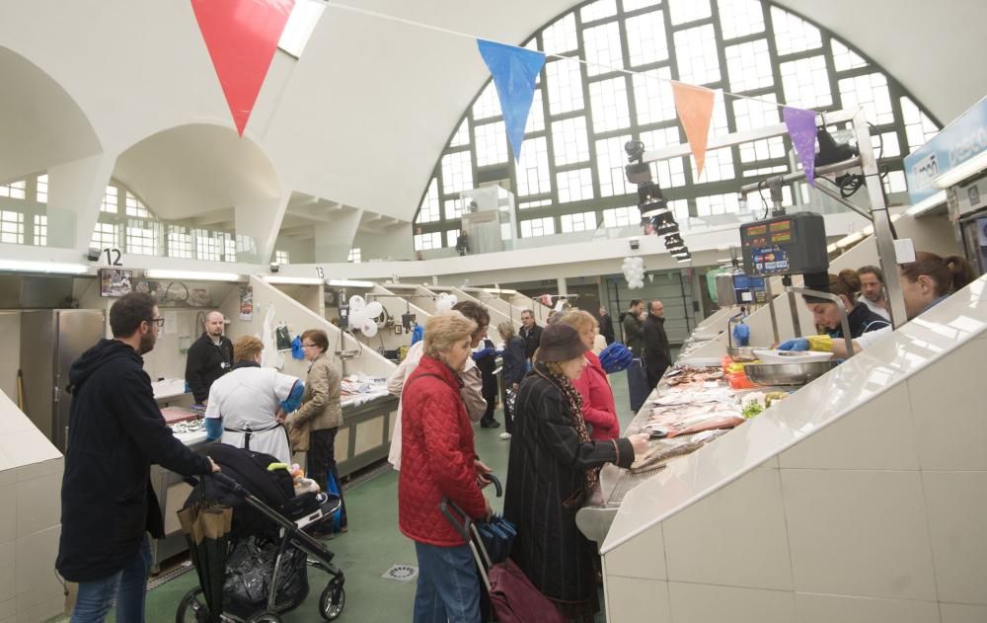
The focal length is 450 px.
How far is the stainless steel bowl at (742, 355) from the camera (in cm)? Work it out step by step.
Endpoints: (727, 355), (754, 353)
Actual span ≈ 22.0 cm
Span in the image = √((754 − 727)² + (355 − 353)²) = 27 px
Distance from the camera = focal length × actual span ÷ span in the image = 450 × 22.0 ÷ 27 = 366.7 cm
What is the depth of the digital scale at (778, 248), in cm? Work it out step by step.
Endpoints: (740, 244), (827, 244)
Actual span ≈ 38.3 cm
Span in the image = 827 − 740 = 87 px
Distance from the camera = focal length × actual span ÷ span in the image = 450 × 38.3 ÷ 87 = 198.1 cm
